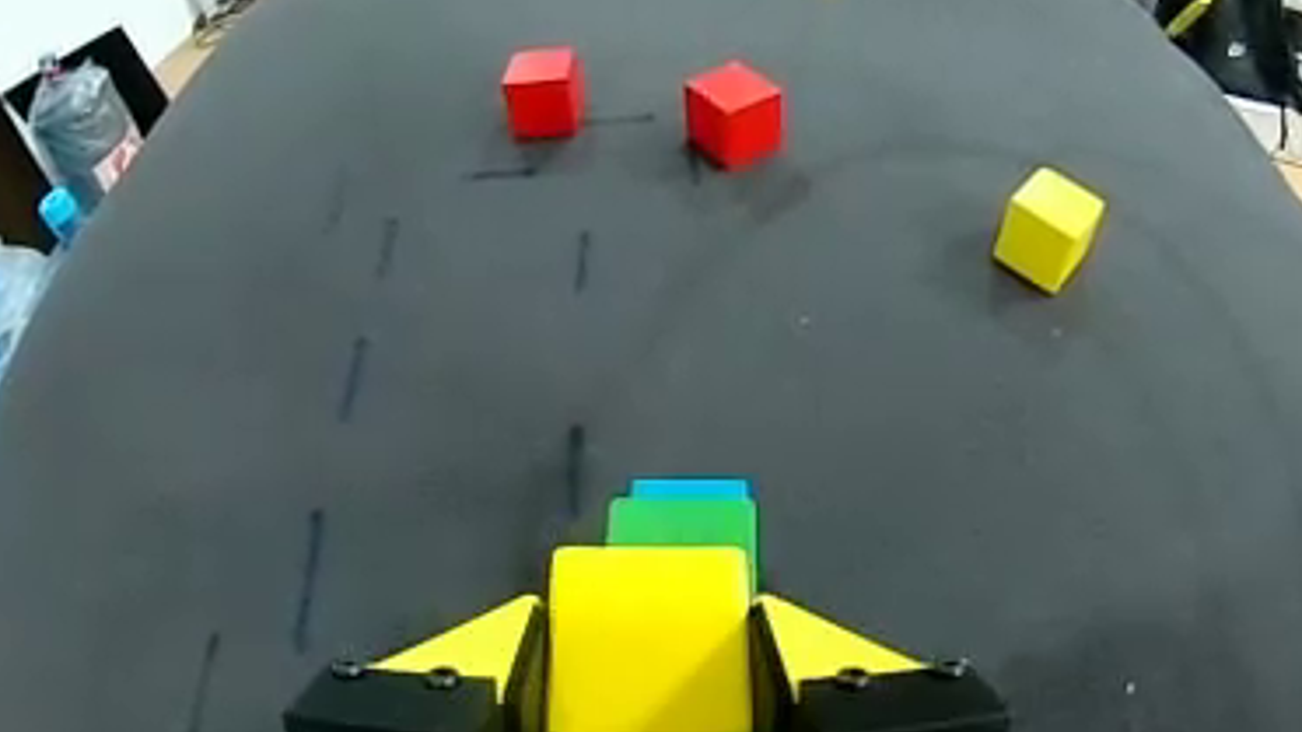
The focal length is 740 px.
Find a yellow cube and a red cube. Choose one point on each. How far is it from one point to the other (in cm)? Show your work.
Yellow cube: pixel (649, 618), depth: about 10.9 cm
Red cube: pixel (733, 110), depth: about 28.8 cm
Difference across the image: about 13.7 cm
Depth difference = 28.8 - 10.9 = 17.9 cm
Total distance = sqrt(difference across the image^2 + depth difference^2) = sqrt(13.7^2 + 17.9^2) = 22.5 cm
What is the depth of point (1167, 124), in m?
0.322
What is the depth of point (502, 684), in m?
0.083
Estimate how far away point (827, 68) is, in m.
0.361
